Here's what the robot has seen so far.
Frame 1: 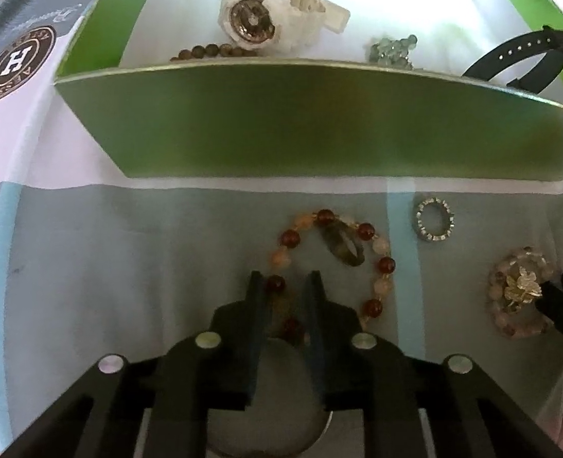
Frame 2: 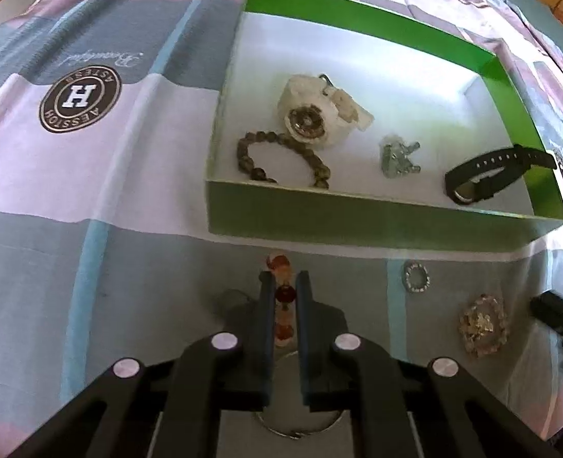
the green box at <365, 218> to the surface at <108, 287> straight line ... 159 millimeters
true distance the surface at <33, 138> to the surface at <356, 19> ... 304 millimeters
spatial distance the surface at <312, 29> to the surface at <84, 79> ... 218 millimeters
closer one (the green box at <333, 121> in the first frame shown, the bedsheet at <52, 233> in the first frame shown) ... the green box
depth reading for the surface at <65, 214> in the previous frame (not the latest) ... 130 millimeters
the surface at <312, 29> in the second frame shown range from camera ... 251 millimeters
